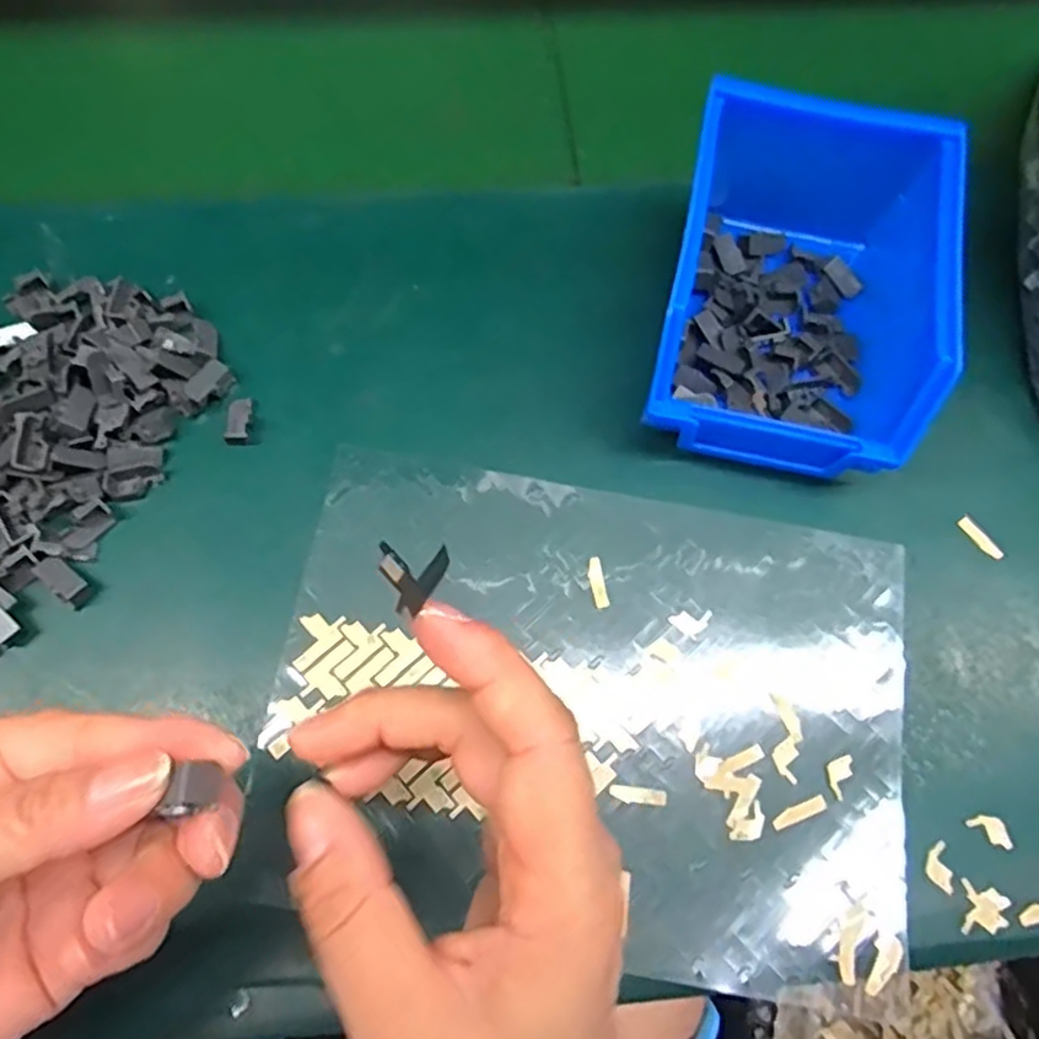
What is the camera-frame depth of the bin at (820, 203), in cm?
32.7
